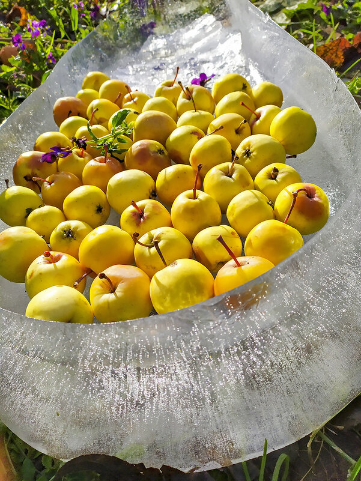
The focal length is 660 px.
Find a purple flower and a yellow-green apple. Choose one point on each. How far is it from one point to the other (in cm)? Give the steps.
Purple flower: at (54, 154), depth ≈ 56.1 cm
Yellow-green apple: at (194, 211), depth ≈ 49.3 cm
Difference across the image ≈ 12.8 cm
Depth difference = 56.1 - 49.3 = 6.8 cm
Straight-line distance = sqrt(difference across the image^2 + depth difference^2) = sqrt(12.8^2 + 6.8^2) = 14.5 cm
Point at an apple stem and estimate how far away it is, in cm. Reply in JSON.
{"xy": [294, 202], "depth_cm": 47.0}
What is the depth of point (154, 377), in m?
0.411
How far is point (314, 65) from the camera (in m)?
0.586
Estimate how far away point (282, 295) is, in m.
0.408
